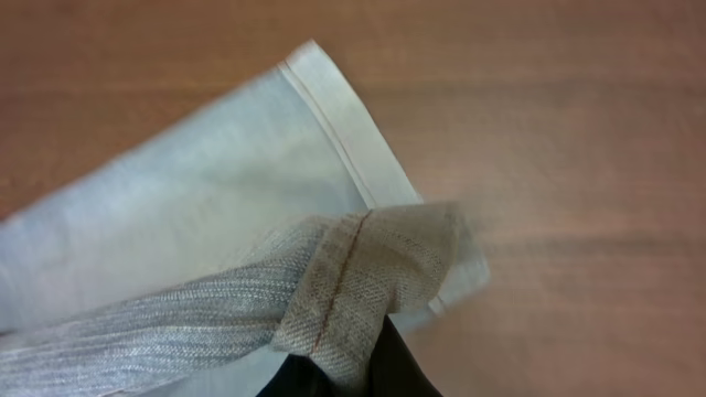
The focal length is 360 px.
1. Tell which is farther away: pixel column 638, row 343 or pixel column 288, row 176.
Pixel column 288, row 176.
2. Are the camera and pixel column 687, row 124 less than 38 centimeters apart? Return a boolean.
True
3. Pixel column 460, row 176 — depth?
Around 24.2 centimeters.
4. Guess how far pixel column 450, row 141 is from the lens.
Around 24.8 centimeters.
